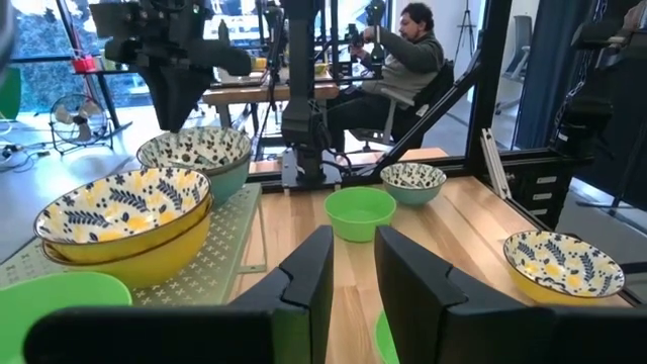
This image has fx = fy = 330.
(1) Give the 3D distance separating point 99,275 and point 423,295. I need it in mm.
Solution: 210
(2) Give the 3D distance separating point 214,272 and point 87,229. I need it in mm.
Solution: 105
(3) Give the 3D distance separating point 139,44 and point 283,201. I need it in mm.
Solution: 368
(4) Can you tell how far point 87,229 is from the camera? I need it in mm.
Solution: 258
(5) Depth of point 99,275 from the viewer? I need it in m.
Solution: 0.200
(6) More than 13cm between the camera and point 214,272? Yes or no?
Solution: Yes.
